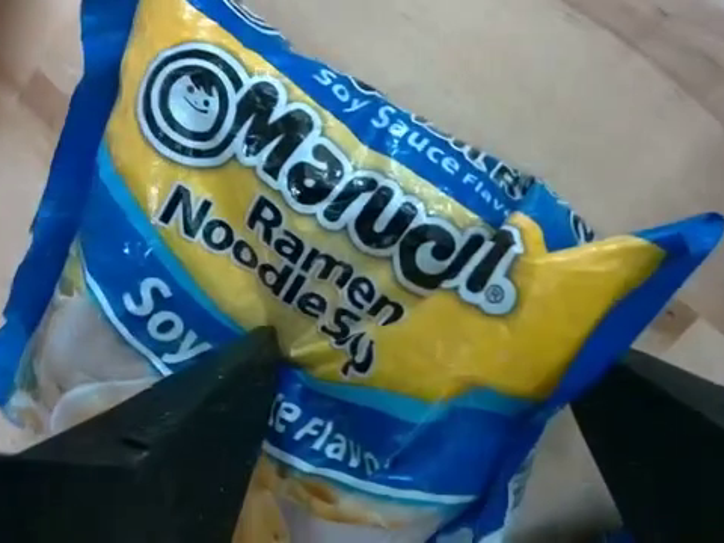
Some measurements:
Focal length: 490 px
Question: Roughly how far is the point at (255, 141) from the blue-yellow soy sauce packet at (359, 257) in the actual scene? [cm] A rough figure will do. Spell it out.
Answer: Three centimetres

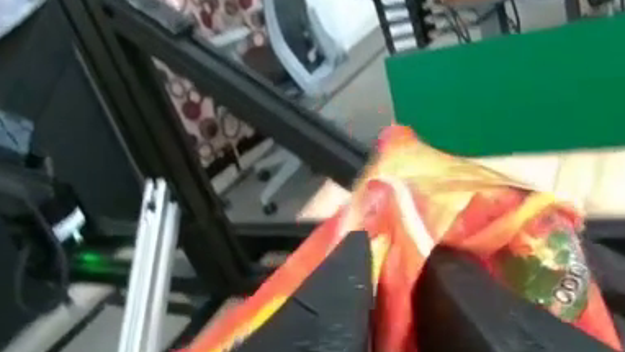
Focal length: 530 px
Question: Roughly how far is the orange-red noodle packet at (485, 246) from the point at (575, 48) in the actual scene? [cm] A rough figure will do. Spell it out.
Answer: One hundred nine centimetres

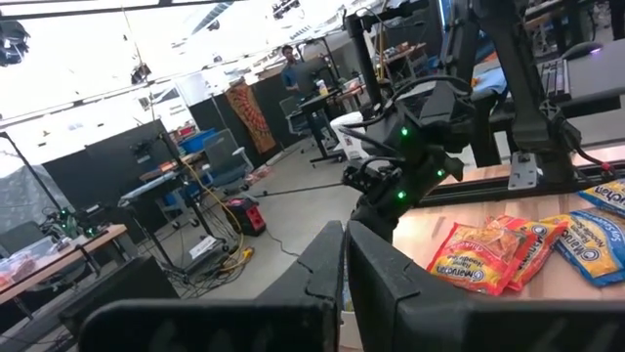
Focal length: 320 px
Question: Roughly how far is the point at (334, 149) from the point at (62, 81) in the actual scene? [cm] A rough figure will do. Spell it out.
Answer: Three hundred fifty-one centimetres

